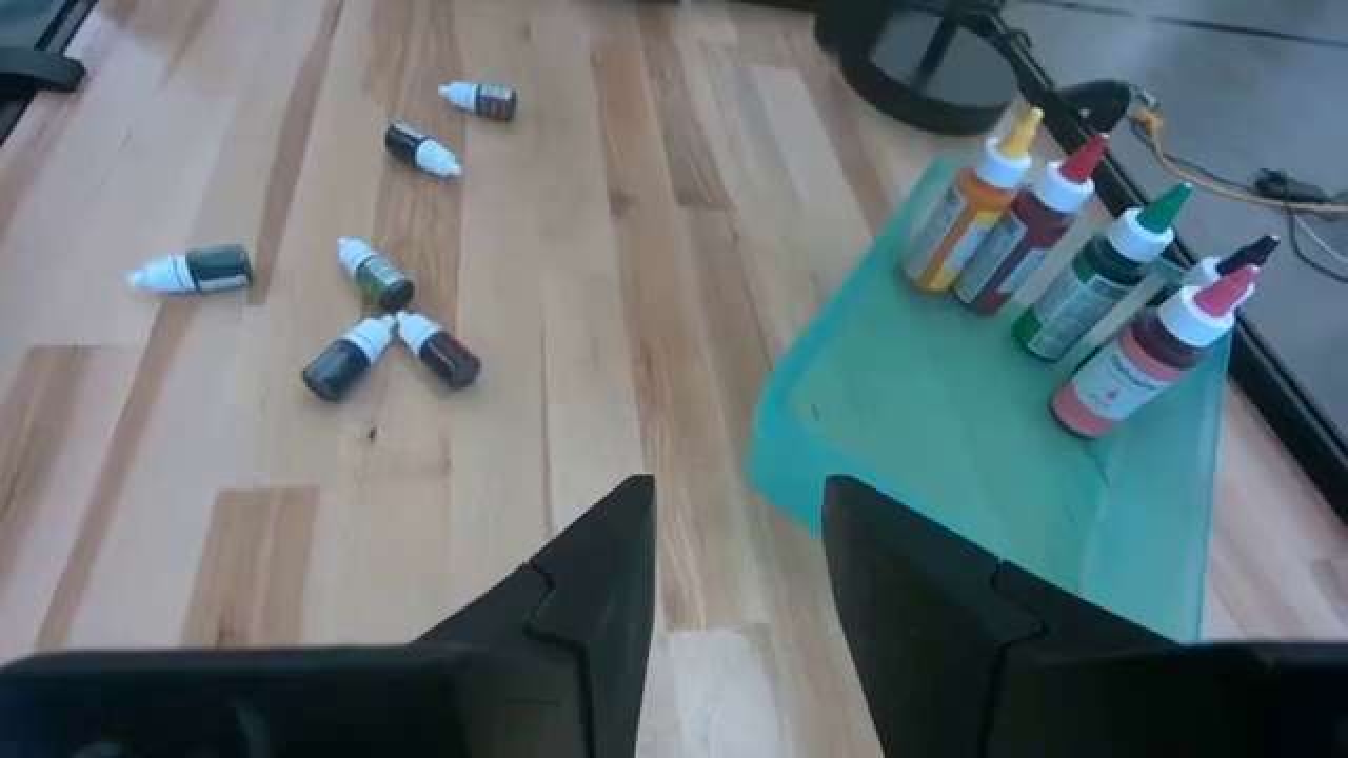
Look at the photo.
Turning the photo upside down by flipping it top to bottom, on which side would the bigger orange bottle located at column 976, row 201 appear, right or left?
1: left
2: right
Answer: 2: right
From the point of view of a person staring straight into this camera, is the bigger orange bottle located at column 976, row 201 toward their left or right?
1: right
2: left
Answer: 2: left
